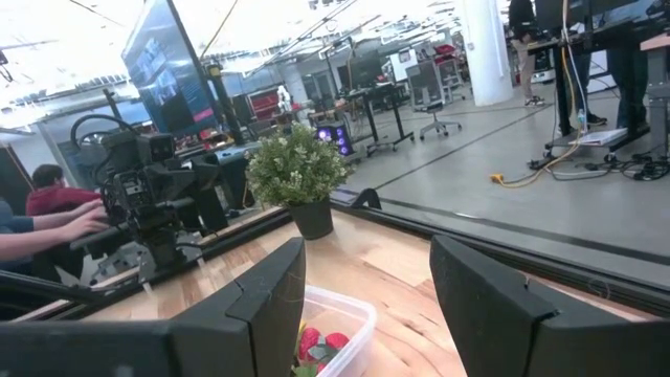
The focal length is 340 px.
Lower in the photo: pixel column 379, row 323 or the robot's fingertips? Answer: pixel column 379, row 323
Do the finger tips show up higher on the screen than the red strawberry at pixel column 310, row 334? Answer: yes
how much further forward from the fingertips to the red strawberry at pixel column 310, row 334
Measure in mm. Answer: 181 mm
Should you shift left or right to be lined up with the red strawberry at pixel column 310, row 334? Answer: left
